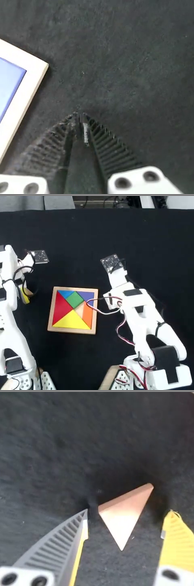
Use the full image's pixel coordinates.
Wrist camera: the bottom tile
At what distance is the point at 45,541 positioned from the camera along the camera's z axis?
0.310 feet

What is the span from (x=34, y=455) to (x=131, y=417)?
52 millimetres

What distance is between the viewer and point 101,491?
10.6cm

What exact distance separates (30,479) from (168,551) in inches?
3.16

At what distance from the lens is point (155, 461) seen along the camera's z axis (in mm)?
100

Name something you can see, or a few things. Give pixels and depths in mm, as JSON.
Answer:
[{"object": "pale wooden triangle", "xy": [124, 512], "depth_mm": 113}]

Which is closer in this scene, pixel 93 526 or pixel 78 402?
pixel 78 402

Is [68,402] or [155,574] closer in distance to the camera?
[68,402]

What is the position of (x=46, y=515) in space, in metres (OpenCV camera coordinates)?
(-0.030, 0.016, 0.112)

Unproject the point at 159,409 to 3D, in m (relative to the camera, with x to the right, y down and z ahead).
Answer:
(0.030, -0.038, 0.088)

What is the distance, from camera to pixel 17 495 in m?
0.105

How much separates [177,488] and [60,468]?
0.223ft

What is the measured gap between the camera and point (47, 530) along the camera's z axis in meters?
0.117

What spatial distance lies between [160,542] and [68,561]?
69 mm

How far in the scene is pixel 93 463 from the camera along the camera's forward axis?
0.099m

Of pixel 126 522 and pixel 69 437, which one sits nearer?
pixel 69 437

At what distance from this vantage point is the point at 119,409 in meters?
0.087

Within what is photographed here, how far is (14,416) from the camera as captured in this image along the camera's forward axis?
89mm
